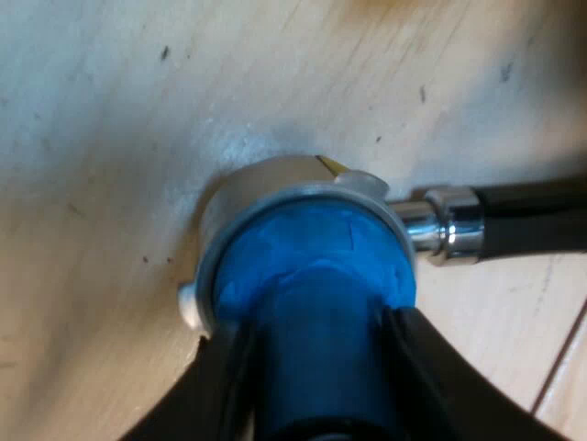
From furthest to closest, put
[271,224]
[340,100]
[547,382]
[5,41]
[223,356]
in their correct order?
[547,382], [340,100], [5,41], [271,224], [223,356]

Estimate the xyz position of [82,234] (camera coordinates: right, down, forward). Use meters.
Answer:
(-0.067, 0.000, 0.171)

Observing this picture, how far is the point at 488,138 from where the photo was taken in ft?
0.65

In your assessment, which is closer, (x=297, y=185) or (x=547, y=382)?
(x=297, y=185)

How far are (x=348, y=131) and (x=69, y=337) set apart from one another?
4.35 inches

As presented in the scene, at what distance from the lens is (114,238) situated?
6.81 inches

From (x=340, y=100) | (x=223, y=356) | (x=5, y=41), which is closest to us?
(x=223, y=356)

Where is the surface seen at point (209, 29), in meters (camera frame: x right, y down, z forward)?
(-0.028, -0.063, 0.173)

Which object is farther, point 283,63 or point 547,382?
point 547,382

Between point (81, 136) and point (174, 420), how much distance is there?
0.12 metres

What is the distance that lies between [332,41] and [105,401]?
5.36 inches

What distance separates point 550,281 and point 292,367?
5.96 inches

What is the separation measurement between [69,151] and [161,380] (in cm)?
7.7

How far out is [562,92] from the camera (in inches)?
7.99

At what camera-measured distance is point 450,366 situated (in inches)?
3.64

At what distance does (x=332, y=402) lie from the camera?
0.272 ft

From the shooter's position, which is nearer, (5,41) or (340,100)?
(5,41)

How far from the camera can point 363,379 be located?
0.289ft

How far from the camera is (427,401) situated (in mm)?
87

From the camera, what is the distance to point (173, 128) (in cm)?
17.4

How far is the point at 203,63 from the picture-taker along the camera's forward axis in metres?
0.17

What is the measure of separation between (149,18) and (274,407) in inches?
5.12

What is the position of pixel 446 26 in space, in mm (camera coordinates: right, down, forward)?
(49, -71, 190)
